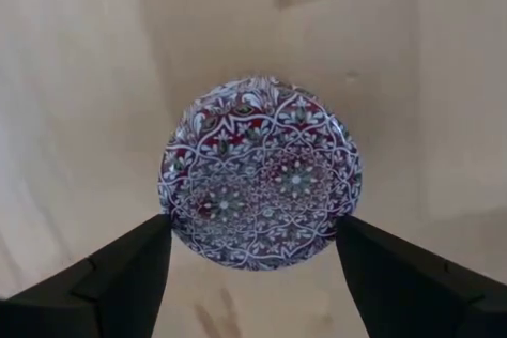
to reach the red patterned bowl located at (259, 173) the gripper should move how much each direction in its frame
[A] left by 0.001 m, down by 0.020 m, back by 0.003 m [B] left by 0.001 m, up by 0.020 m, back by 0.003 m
[B]
